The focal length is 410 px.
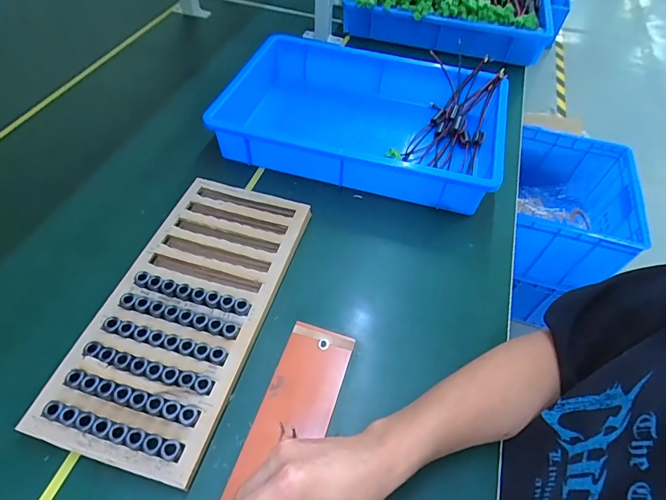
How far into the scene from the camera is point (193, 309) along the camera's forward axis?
1.537 feet

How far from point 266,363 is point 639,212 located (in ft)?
3.398

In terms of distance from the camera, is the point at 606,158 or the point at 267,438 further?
the point at 606,158

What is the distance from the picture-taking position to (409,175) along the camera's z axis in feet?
1.802

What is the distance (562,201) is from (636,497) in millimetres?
1204

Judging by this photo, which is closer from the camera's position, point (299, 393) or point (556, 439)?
point (556, 439)

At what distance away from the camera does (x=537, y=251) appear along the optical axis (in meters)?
1.050

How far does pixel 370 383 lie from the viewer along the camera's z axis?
1.495 ft

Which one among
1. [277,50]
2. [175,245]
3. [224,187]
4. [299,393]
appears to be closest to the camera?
[299,393]

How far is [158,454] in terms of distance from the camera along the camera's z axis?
371 mm

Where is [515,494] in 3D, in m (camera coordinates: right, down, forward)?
(0.164, 0.219, 0.366)

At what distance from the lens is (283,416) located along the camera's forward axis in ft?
1.367

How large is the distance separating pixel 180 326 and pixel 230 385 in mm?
88

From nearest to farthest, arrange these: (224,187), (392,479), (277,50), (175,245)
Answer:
(392,479) → (175,245) → (224,187) → (277,50)

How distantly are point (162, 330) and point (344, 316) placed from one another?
204 millimetres

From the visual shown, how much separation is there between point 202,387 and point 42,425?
0.479ft

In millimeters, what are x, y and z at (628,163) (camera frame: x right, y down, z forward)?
(813, -239, 1123)

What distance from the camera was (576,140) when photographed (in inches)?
45.44

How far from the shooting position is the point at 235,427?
1.355 feet

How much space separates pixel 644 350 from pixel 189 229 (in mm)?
482

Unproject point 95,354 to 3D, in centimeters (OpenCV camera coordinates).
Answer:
(-24.4, 10.8, 41.9)

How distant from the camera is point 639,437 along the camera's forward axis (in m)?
0.257

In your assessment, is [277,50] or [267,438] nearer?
[267,438]
